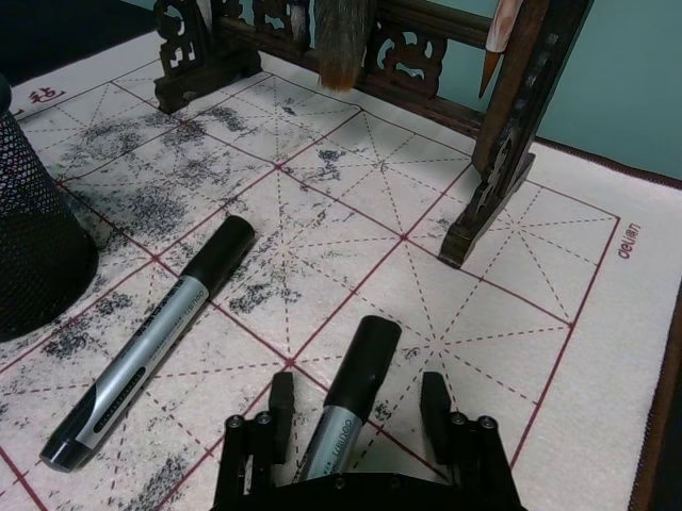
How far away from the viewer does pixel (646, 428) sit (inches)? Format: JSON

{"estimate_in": 6.9}

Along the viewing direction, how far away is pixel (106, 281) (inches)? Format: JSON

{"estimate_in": 8.7}

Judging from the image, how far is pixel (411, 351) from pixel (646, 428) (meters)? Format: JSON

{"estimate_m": 0.102}

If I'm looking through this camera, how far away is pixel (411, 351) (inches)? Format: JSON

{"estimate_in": 7.8}

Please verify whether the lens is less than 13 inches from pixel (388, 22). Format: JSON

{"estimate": true}

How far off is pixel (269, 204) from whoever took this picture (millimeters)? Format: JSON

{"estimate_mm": 261}

